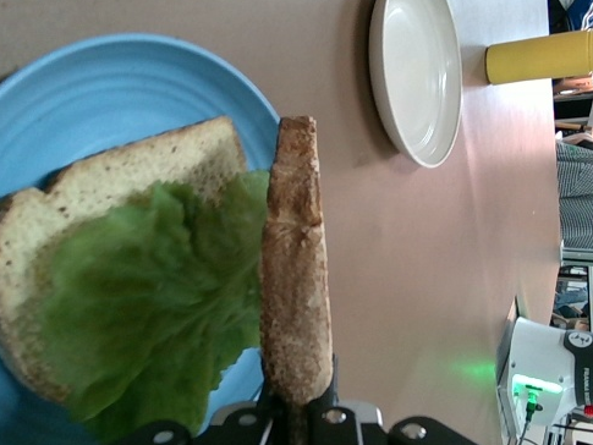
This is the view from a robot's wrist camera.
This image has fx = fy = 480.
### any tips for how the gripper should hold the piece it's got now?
gently, so the bread isn't squashed

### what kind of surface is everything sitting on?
a smooth tabletop

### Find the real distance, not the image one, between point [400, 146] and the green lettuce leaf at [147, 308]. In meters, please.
0.300 metres.

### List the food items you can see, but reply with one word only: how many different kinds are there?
two

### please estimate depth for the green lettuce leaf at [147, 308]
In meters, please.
0.209 metres.

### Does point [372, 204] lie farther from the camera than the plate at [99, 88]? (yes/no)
Yes.

